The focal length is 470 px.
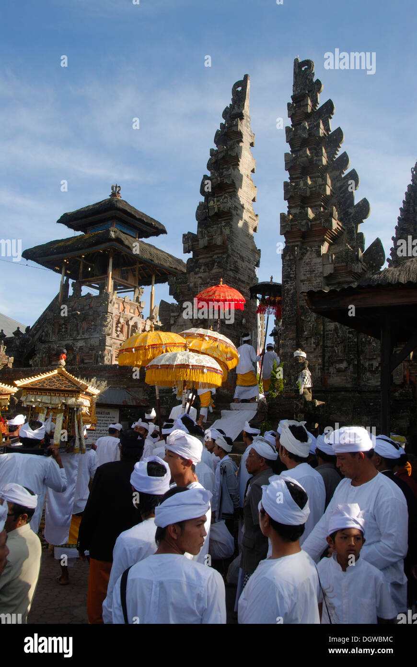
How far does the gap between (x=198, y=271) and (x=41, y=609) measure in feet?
44.1

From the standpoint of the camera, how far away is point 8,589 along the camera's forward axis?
9.89ft

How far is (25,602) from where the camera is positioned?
3.11 m

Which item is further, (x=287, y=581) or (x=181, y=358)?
(x=181, y=358)

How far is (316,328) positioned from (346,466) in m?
10.8

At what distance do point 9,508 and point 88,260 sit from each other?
86.7 feet

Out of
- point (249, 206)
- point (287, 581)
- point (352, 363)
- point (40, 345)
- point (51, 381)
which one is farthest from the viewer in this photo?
point (40, 345)

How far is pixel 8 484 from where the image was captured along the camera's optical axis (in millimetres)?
3361

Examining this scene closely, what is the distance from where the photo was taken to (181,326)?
1723 centimetres

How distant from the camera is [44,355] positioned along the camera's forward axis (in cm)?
2389

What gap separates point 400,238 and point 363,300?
18.3 meters

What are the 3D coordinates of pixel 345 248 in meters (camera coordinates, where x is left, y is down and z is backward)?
(-4.29, -2.67, -14.81)

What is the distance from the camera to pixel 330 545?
2.91 metres

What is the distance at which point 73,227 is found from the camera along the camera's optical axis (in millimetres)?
28859

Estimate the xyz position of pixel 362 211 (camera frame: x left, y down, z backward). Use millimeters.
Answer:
(-5021, -3975, -15398)

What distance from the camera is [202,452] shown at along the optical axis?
5742 mm

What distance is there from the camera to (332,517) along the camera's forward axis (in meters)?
2.89

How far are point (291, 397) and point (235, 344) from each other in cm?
734

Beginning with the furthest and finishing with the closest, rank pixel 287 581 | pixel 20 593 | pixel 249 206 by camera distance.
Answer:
1. pixel 249 206
2. pixel 20 593
3. pixel 287 581

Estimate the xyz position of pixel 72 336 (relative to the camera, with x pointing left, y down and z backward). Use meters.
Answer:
(7.03, 0.14, -24.36)

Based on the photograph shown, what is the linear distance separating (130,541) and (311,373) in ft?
37.0

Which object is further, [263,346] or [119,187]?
[119,187]

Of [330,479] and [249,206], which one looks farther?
[249,206]
